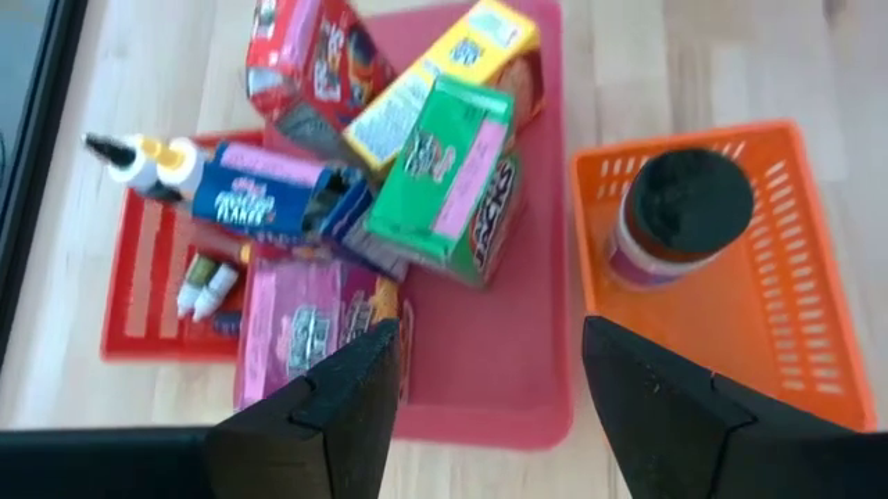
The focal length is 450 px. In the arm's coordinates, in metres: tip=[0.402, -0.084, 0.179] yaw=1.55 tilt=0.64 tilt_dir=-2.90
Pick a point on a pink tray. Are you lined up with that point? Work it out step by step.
Pink tray: pixel (491, 366)
Spot straight below the gripper: (520, 358)
Gap right in the picture ≈ -0.018 m
Gap up in the picture ≈ -0.005 m
Picture right, in the arm's axes = (cos(yaw), sin(yaw)) = (cos(1.55), sin(1.55)) = (0.021, 1.000)
Picture up, in the arm's axes = (-sin(yaw), cos(yaw)) = (-1.000, 0.021)
Move = gap right · picture right + gap up · picture up = -0.018 · (0.021, 1.000) + (-0.005) · (-1.000, 0.021) = (0.005, -0.018) m
Target = tip + move = (0.402, -0.084) + (0.005, -0.018) = (0.407, -0.102) m
Length of the move = √(0.005² + (-0.018)²) = 0.019 m
Lined up (within 0.02 m)? 0.019 < 0.02, so yes
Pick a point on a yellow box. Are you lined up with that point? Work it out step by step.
Yellow box: pixel (486, 53)
Spot straight below the gripper: (520, 358)
Gap right in the picture ≈ -0.008 m
Gap up in the picture ≈ 0.161 m
Picture right, in the arm's axes = (cos(yaw), sin(yaw)) = (cos(1.55), sin(1.55)) = (0.021, 1.000)
Picture up, in the arm's axes = (-sin(yaw), cos(yaw)) = (-1.000, 0.021)
Move = gap right · picture right + gap up · picture up = -0.008 · (0.021, 1.000) + 0.161 · (-1.000, 0.021) = (-0.161, -0.005) m
Target = tip + move = (0.402, -0.084) + (-0.161, -0.005) = (0.241, -0.089) m
Length of the move = √((-0.161)² + (-0.005)²) = 0.161 m
Lined up (within 0.02 m)? 0.161 ≥ 0.02, so no
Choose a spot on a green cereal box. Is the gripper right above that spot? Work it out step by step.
Green cereal box: pixel (448, 201)
Spot straight below the gripper: (520, 358)
Gap right in the picture ≈ -0.022 m
Gap up in the picture ≈ 0.060 m
Picture right, in the arm's axes = (cos(yaw), sin(yaw)) = (cos(1.55), sin(1.55)) = (0.021, 1.000)
Picture up, in the arm's axes = (-sin(yaw), cos(yaw)) = (-1.000, 0.021)
Move = gap right · picture right + gap up · picture up = -0.022 · (0.021, 1.000) + 0.060 · (-1.000, 0.021) = (-0.060, -0.021) m
Target = tip + move = (0.402, -0.084) + (-0.060, -0.021) = (0.342, -0.105) m
Length of the move = √((-0.060)² + (-0.021)²) = 0.064 m
Lined up (within 0.02 m)? 0.064 ≥ 0.02, so no
